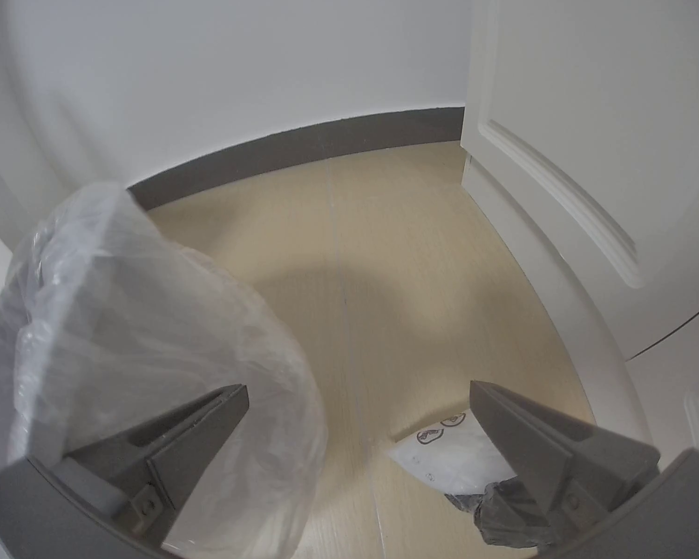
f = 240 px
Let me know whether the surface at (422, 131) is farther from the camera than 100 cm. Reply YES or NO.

NO.

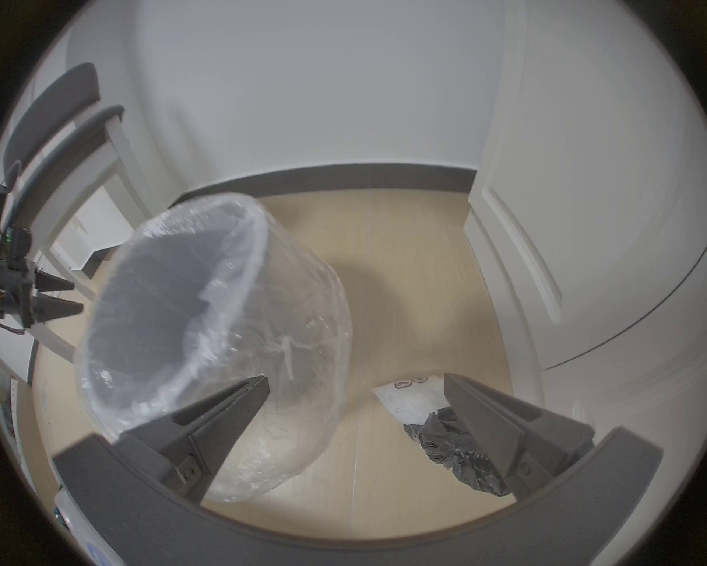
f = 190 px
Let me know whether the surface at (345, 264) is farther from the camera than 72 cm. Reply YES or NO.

NO.

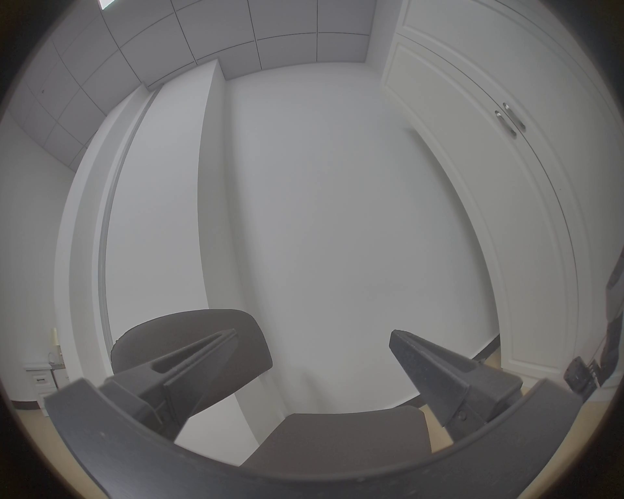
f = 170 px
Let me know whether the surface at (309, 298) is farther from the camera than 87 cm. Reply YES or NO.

NO.

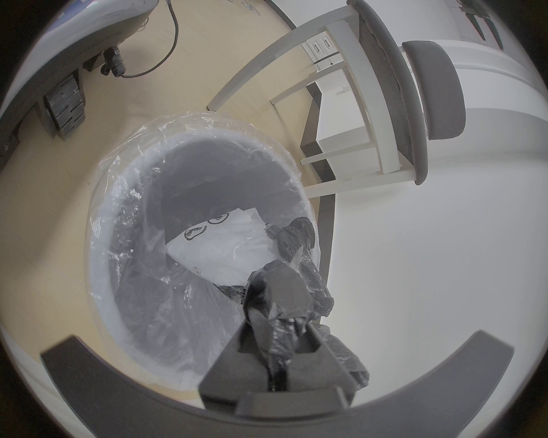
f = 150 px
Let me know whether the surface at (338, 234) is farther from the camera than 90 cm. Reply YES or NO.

NO.

